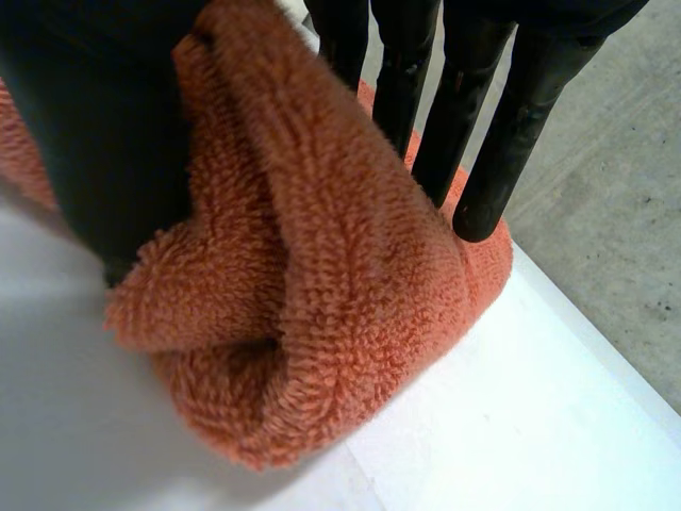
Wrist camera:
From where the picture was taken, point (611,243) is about 54.2 centimeters away.
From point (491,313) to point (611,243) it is 36.4 centimeters.
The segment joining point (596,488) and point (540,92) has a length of 20.2 centimeters.
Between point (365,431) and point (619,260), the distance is 54.1 centimeters.
